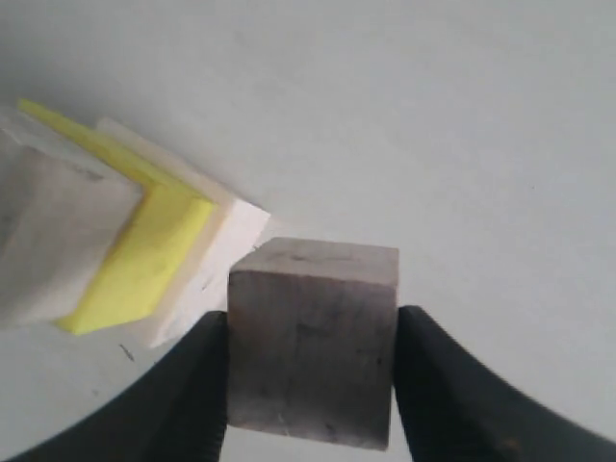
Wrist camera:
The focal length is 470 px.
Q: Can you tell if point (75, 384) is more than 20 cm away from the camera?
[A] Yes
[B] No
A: [A]
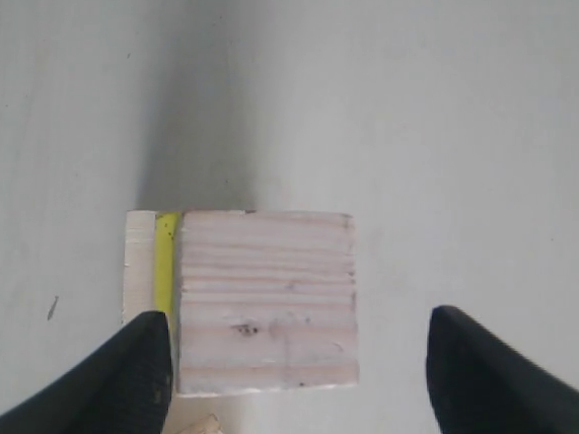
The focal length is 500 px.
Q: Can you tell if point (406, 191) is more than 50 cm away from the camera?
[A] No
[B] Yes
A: [A]
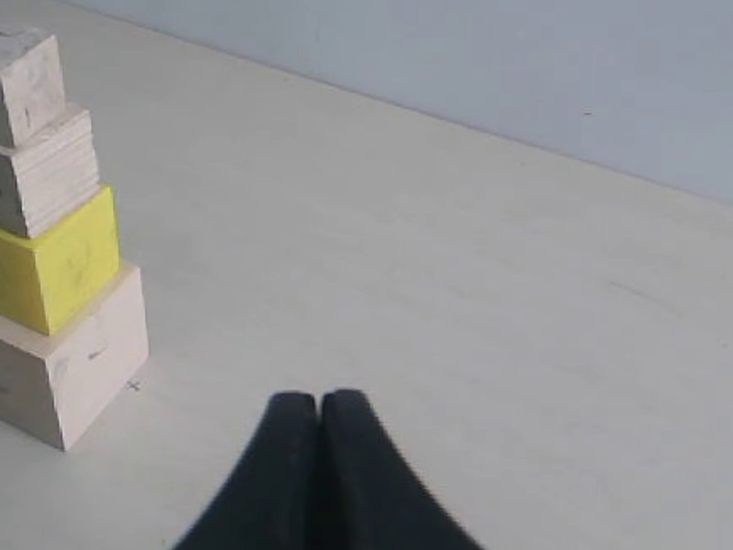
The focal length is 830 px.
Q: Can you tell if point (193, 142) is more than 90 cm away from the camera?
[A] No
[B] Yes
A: [A]
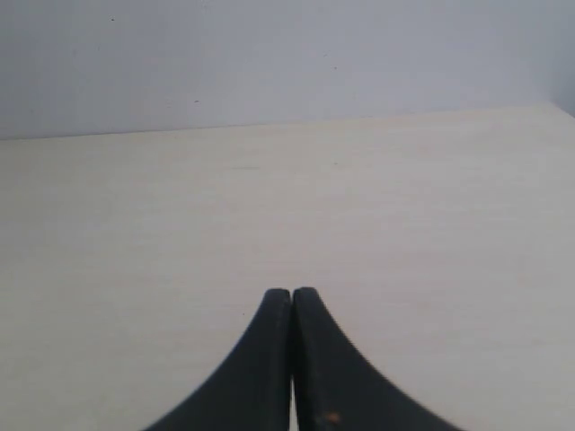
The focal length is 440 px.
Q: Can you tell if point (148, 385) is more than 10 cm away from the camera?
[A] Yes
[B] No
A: [A]
